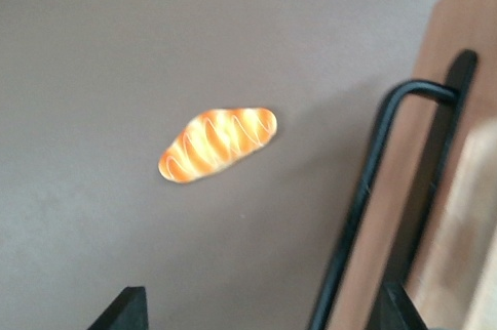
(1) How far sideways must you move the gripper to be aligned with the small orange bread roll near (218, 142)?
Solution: 2.4 inches to the left
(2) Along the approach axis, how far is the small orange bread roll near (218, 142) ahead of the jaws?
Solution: 10.1 inches
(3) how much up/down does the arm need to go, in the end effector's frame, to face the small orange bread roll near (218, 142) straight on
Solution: 0.5 inches up
